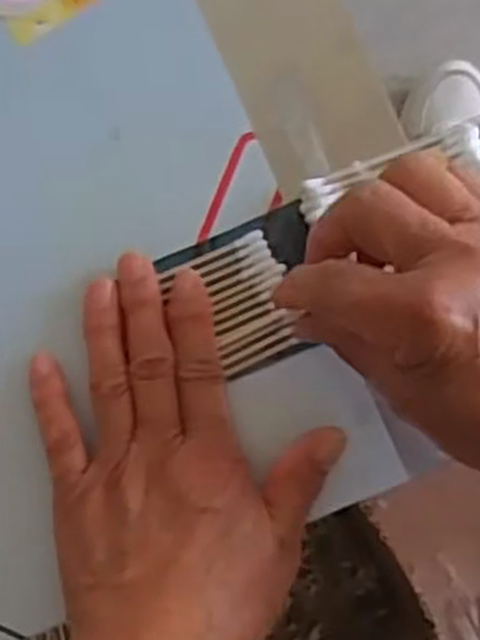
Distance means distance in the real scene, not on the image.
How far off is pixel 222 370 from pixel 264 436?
0.118 feet

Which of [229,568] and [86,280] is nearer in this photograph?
[229,568]

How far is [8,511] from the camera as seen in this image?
0.384 m

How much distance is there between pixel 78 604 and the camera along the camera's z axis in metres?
0.340

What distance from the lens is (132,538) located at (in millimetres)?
341

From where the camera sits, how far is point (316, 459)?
36.4 centimetres

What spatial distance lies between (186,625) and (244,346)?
0.385ft

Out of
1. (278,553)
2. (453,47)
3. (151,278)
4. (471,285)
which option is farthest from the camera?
(453,47)

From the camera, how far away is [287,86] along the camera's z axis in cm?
40.3

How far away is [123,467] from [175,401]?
34mm

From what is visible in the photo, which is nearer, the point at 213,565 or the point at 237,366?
the point at 213,565

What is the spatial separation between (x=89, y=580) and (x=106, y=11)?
0.802ft

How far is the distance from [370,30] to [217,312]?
63.9cm

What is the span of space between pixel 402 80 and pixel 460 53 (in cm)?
6.9

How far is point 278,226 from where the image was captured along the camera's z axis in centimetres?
39.7

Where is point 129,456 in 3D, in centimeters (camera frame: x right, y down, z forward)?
(-4.3, 5.4, 35.8)

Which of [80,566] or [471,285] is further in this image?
[80,566]

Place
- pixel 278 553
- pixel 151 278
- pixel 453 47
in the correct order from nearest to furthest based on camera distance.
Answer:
pixel 278 553 < pixel 151 278 < pixel 453 47

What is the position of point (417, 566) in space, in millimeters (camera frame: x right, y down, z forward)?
(153, 214, 803)

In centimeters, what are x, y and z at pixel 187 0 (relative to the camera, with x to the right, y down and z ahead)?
(-2.4, -13.8, 41.5)

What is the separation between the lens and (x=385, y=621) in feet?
2.566

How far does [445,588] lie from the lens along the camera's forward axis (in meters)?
0.801

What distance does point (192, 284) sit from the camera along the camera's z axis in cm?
38.4
